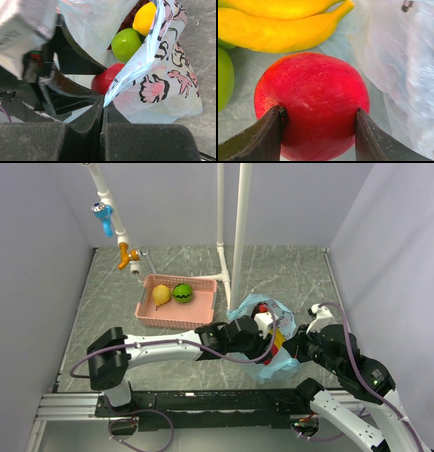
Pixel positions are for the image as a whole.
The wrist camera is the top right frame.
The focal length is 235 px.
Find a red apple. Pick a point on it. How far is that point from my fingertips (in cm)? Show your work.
Where the fingertips would meet: pixel (321, 113), depth ≈ 14.9 cm
Red apple: pixel (313, 100), depth ≈ 13.0 cm
Ahead = object depth - fingertip depth = 13.0 - 14.9 = -1.9 cm
Right of the fingertips ≈ -0.4 cm
Down from the fingertips ≈ -0.9 cm
Total distance = √(ahead² + right² + down²) = √((-1.9)² + (-0.4)² + (-0.9)²) = 2.1 cm
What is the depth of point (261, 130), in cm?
10.0
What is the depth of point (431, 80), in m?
0.09
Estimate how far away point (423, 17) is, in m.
0.08
